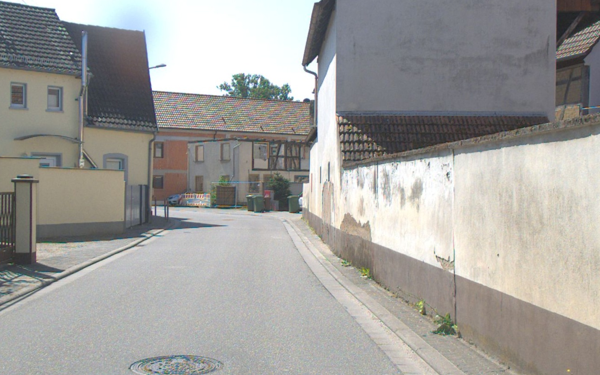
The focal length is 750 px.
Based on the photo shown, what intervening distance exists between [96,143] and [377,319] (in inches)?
945

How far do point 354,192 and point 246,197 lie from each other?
45.9 metres

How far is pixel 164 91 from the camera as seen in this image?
7350 centimetres

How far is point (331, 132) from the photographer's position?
62.9 ft

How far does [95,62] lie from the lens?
33.4 meters

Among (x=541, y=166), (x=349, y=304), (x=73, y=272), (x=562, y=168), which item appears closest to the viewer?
(x=562, y=168)

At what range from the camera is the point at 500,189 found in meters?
6.66

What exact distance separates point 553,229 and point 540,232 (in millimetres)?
258

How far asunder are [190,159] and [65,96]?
3587 centimetres

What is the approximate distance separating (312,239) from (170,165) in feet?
160

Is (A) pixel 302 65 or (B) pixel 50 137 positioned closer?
(A) pixel 302 65

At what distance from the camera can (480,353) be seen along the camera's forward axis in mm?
6946

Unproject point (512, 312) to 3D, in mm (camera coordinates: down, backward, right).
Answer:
(1005, -6401, 1794)

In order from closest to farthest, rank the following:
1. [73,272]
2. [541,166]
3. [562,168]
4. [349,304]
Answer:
[562,168]
[541,166]
[349,304]
[73,272]

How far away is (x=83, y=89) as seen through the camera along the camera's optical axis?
1180 inches

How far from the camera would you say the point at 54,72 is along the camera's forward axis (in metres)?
29.4

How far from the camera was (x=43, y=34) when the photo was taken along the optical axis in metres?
31.5

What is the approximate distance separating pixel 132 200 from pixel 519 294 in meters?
23.6

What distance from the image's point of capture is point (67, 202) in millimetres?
23493

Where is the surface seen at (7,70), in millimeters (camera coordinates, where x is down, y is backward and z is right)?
(-4313, -28436, -11317)

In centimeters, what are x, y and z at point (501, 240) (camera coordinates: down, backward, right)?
(44, -666, 177)

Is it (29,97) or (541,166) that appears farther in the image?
(29,97)

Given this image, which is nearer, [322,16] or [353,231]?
[353,231]
